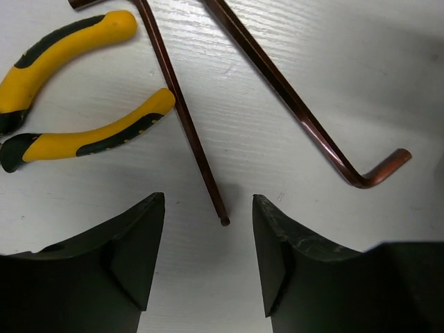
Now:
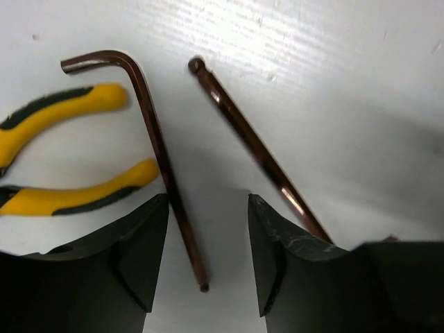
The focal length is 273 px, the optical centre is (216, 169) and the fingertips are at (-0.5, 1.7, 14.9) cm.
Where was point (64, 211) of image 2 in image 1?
[87, 148]
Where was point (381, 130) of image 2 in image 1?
[381, 41]
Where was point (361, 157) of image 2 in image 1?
[364, 71]
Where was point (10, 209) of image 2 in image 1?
[34, 153]
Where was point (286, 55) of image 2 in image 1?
out of view
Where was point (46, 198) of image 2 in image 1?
[68, 139]
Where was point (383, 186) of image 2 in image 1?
[387, 100]
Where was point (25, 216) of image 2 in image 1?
[50, 159]
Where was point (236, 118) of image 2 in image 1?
[245, 38]
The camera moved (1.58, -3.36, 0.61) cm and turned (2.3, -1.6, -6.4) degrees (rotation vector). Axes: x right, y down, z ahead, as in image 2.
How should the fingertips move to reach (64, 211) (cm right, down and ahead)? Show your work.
Match in image 1: (87, 148)
Lens distortion: small
Corrected for the turn = (87, 148) rotated by (-2.3, 1.6, 6.4) degrees = (99, 146)
Shift in y = 146 − 211 = -65 px
Pixels from centre = 146 − 169 = -23 px
Depth = (focal length × move down − pixels from centre × move ahead) / shift = (273 × (-3.36) − (-23) × 0.61) / (-65) = (-917.28 − (-14.03)) / (-65) = -903.25 / (-65) = 13.9 cm
Right of the camera = (x − centre x) × depth / focal length = (64 − 216) × 13.9 / 273 = -7.7 cm
Down from the camera = (y − centre y) × depth / focal length = (211 − 169) × 13.9 / 273 = 2.1 cm
From the fingertips = (right, down, depth) − fingertips = (-7.7, 2.1, 13.9) − (-0.5, 1.7, 14.9) = (-7.2, 0.4, -1.0) cm
Between the fingers? no
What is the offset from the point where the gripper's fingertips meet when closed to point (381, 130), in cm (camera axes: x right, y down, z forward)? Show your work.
Match in image 1: (381, 41)
Lens distortion: small
Corrected for the turn = (381, 41) rotated by (-2.3, 1.6, 6.4) degrees = (401, 71)
Shift in y = 71 − 130 = -59 px
Pixels from centre = 71 − 169 = -98 px
Depth = (focal length × move down − pixels from centre × move ahead) / shift = (273 × (-3.36) − (-98) × 0.61) / (-59) = (-917.28 − (-59.78)) / (-59) = -857.5 / (-59) = 14.5 cm
Right of the camera = (x − centre x) × depth / focal length = (381 − 216) × 14.5 / 273 = 8.8 cm
Down from the camera = (y − centre y) × depth / focal length = (130 − 169) × 14.5 / 273 = -2.1 cm
From the fingertips = (right, down, depth) − fingertips = (8.8, -2.1, 14.5) − (-0.5, 1.7, 14.9) = (9.3, -3.8, -0.4) cm
Between the fingers? no
